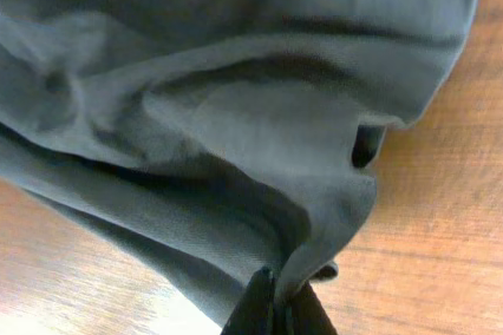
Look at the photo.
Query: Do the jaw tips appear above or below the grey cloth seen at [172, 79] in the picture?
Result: Below.
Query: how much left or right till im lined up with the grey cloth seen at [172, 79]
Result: Left by 4.4 cm.
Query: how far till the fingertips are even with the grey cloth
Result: Approx. 8.5 cm.
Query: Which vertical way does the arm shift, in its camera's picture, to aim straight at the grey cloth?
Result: Up.
